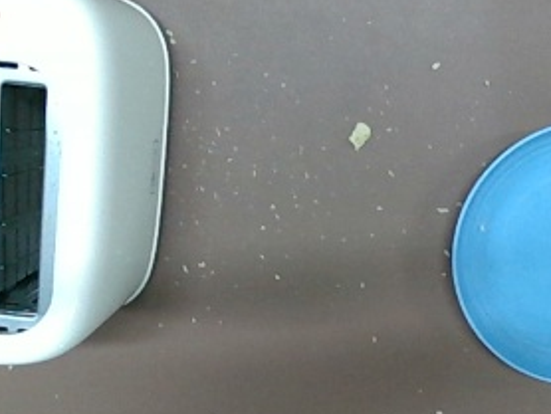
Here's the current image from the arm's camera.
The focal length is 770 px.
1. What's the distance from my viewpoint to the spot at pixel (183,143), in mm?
576mm.
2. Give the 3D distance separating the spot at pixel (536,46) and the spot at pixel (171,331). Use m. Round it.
0.35m.
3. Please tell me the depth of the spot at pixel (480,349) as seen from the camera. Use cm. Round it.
58cm.
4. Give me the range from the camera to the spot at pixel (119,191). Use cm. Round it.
46cm.
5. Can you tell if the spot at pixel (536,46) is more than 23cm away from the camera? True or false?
True.
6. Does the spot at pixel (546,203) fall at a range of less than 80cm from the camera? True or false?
True.
